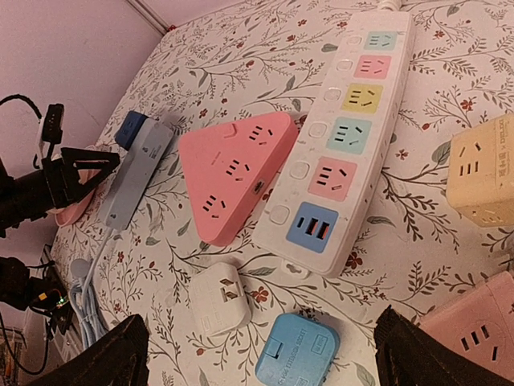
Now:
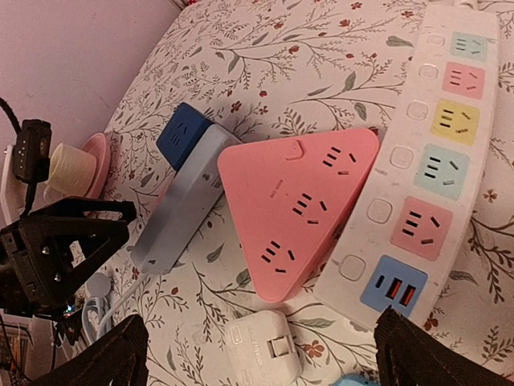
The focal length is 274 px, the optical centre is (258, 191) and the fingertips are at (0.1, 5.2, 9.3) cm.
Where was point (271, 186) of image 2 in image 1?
[212, 157]
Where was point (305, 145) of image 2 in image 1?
[237, 127]
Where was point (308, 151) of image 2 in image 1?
[239, 130]
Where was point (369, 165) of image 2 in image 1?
[284, 136]
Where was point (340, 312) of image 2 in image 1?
[271, 250]
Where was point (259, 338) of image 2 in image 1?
[214, 287]
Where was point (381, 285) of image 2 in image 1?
[302, 225]
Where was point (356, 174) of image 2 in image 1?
[272, 143]
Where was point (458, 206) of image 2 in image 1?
[362, 158]
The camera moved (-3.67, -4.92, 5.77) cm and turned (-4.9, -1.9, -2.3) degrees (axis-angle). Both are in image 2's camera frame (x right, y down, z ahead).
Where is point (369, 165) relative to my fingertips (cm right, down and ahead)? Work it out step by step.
In image 1: (284, 136)
Lens distortion: too large to triangulate
Estimated depth ≈ 18.4 cm
Right of the camera ≈ 7.9 cm
Down from the camera ≈ -1.9 cm
From the fingertips = (right, down, depth) − fingertips = (7.9, -1.9, 18.4) − (0.1, 5.2, 9.3) = (7.8, -7.1, 9.1) cm
If I closed now, would that point be between the fingertips? no
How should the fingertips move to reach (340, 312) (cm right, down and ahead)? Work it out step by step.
In image 1: (271, 250)
Lens distortion: too large to triangulate
Estimated depth ≈ 16.0 cm
Right of the camera ≈ 5.3 cm
Down from the camera ≈ 7.8 cm
From the fingertips = (right, down, depth) − fingertips = (5.3, 7.8, 16.0) − (0.1, 5.2, 9.3) = (5.2, 2.6, 6.7) cm
If I closed now, would that point be between the fingertips? no
